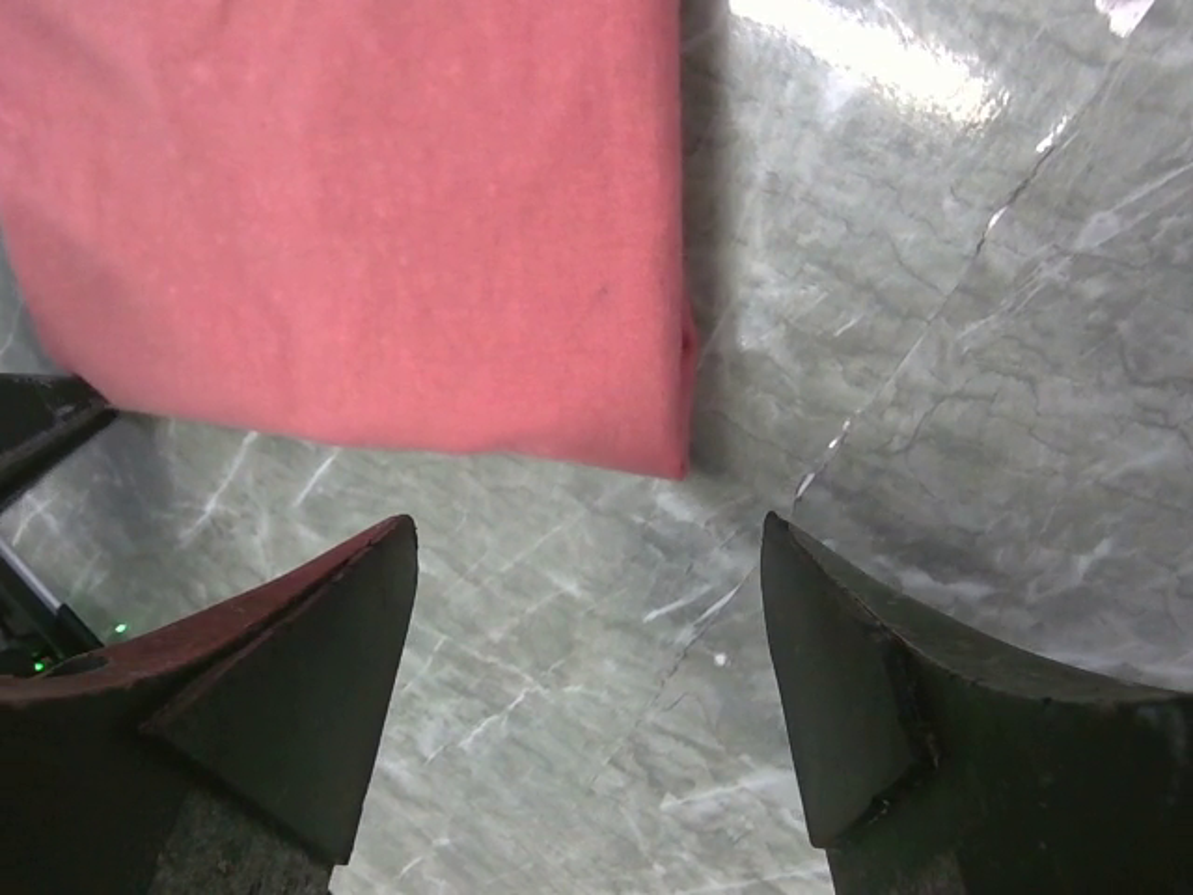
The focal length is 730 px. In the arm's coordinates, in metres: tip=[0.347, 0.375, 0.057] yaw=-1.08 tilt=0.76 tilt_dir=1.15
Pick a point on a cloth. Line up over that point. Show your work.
Cloth: pixel (345, 222)
Where the gripper would land: (655, 487)
Error right in the image ≈ -0.088 m
Error up in the image ≈ 0.060 m
Image right, in the arm's axes = (cos(yaw), sin(yaw)) = (cos(-1.08), sin(-1.08)) = (0.471, -0.882)
Image up, in the arm's axes = (-sin(yaw), cos(yaw)) = (0.882, 0.471)
Move = error right × image right + error up × image up = -0.088 × (0.471, -0.882) + 0.060 × (0.882, 0.471) = (0.011, 0.106) m
Goal = tip + move = (0.347, 0.375) + (0.011, 0.106) = (0.358, 0.481) m
Length of the move = √(0.011² + 0.106²) = 0.107 m
Already lined up (within 0.02 m)? 0.107 ≥ 0.02, so no
